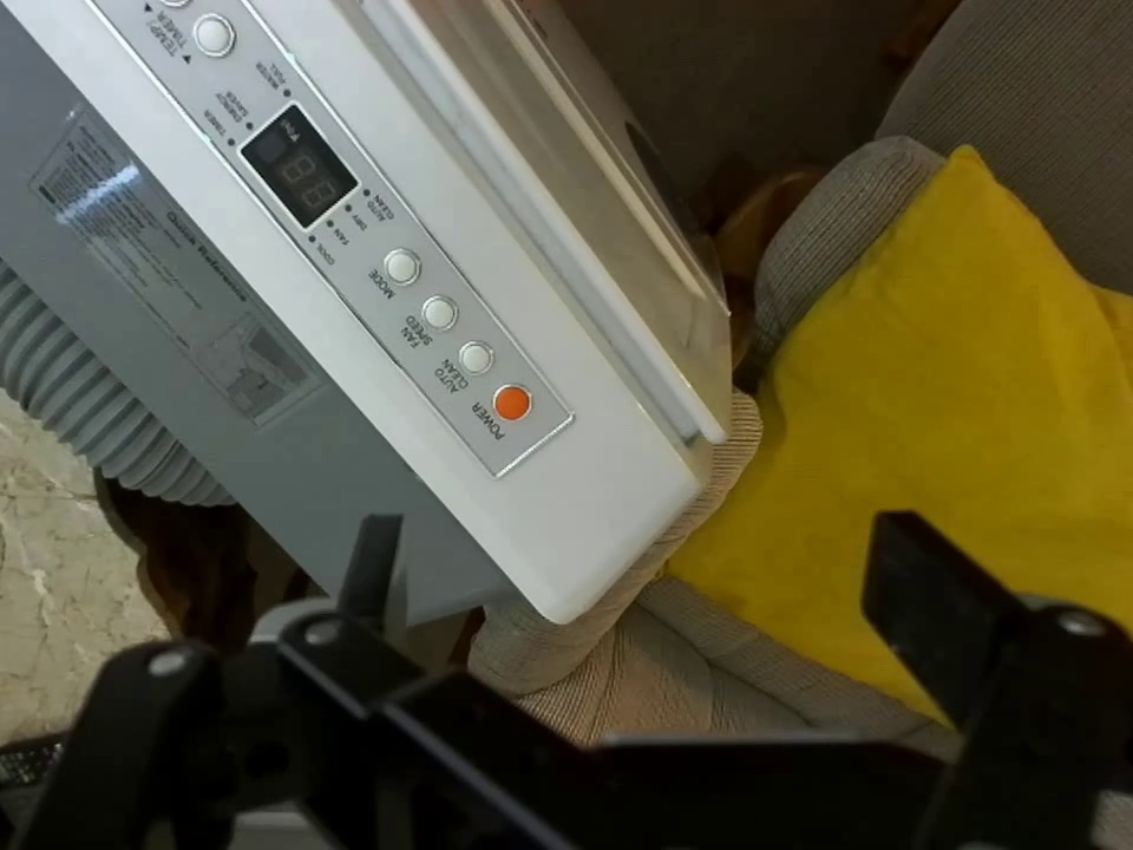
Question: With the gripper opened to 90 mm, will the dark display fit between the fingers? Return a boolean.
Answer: True

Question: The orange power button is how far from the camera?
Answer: 390 mm.

